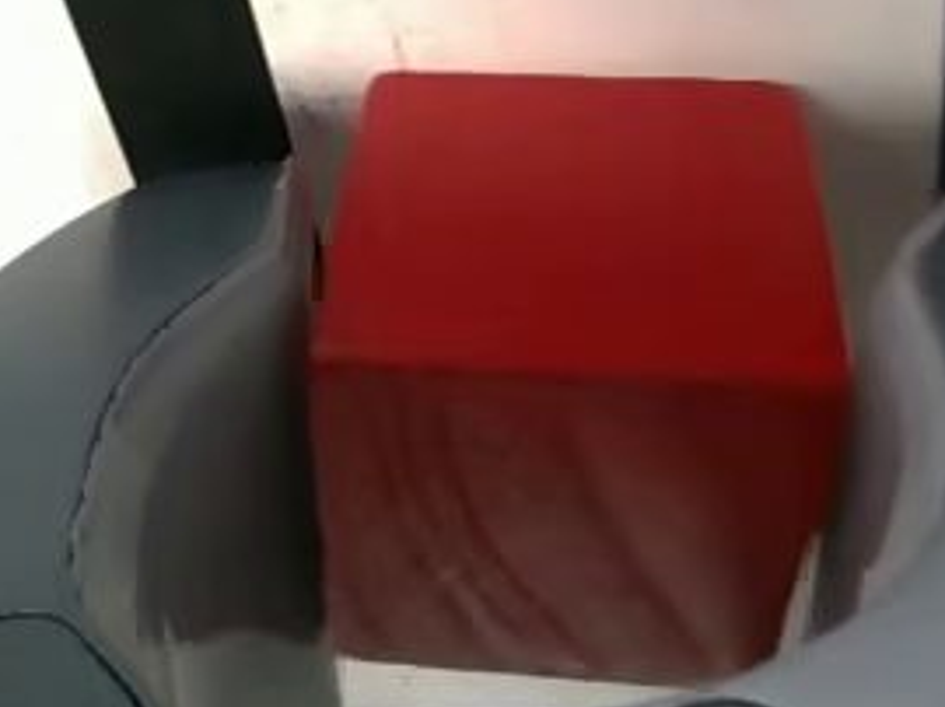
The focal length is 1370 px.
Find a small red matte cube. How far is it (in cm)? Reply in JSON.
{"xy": [579, 351], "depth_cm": 10.3}
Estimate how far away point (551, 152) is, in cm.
11.9
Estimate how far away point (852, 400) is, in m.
0.10
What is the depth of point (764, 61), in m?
0.12
